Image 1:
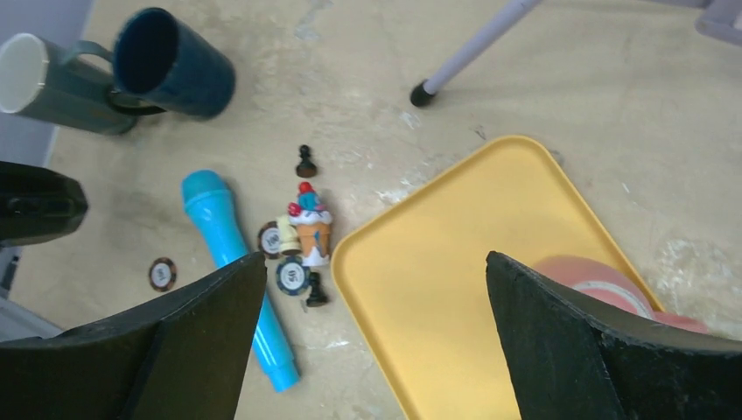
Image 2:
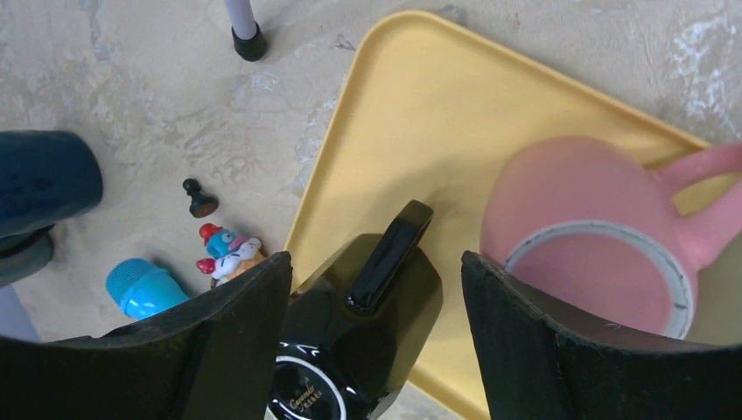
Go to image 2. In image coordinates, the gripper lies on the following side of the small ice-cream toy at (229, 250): right.
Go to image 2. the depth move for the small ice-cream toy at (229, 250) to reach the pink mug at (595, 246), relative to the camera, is closer
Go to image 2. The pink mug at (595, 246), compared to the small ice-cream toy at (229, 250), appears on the right side in the image.
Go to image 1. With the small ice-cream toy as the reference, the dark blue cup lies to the left in the picture.
